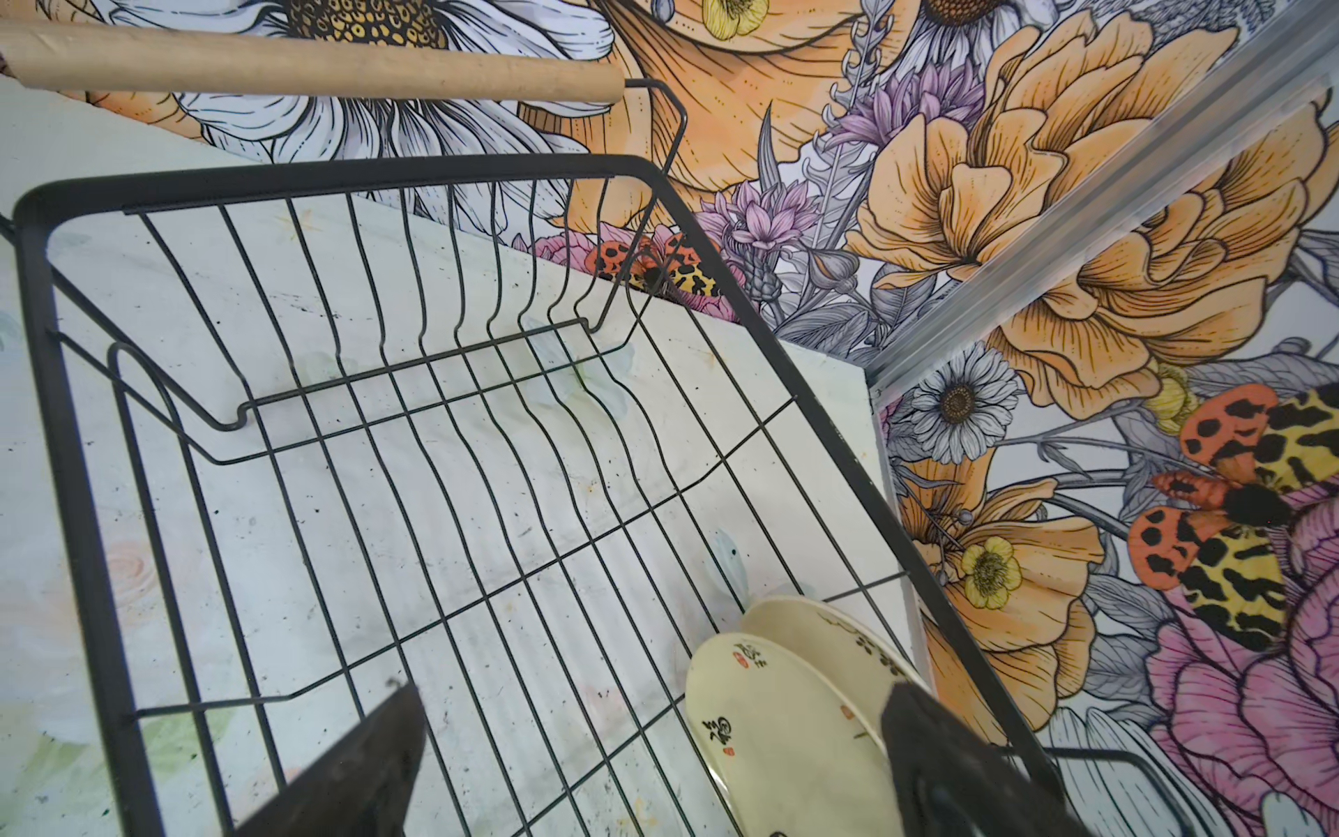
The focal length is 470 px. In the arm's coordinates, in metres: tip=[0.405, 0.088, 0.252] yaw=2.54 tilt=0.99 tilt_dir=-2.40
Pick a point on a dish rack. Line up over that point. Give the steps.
Dish rack: pixel (383, 457)
Spot straight below the gripper: (525, 710)
Gap right in the image ≈ -0.114 m
Gap up in the image ≈ 0.147 m
Image right, in the arm's axes = (cos(yaw), sin(yaw)) = (cos(2.54), sin(2.54)) = (-0.824, 0.566)
Image up, in the arm's axes = (-sin(yaw), cos(yaw)) = (-0.566, -0.824)
Move = gap right × image right + gap up × image up = -0.114 × (-0.824, 0.566) + 0.147 × (-0.566, -0.824) = (0.011, -0.186) m
New position = tip + move = (0.405, 0.088) + (0.011, -0.186) = (0.416, -0.098) m
Length of the move = √(0.011² + (-0.186)²) = 0.186 m
Lined up to begin with (within 0.02 m)? 0.186 ≥ 0.02, so no
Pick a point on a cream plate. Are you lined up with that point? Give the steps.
Cream plate: pixel (797, 762)
Spot straight below the gripper: (525, 710)
Gap right in the image ≈ 0.149 m
Gap up in the image ≈ -0.026 m
Image right, in the arm's axes = (cos(yaw), sin(yaw)) = (cos(2.54), sin(2.54)) = (-0.824, 0.566)
Image up, in the arm's axes = (-sin(yaw), cos(yaw)) = (-0.566, -0.824)
Move = gap right × image right + gap up × image up = 0.149 × (-0.824, 0.566) + (-0.026) × (-0.566, -0.824) = (-0.108, 0.106) m
New position = tip + move = (0.405, 0.088) + (-0.108, 0.106) = (0.297, 0.194) m
Length of the move = √((-0.108)² + 0.106²) = 0.151 m
Lined up (within 0.02 m)? 0.151 ≥ 0.02, so no
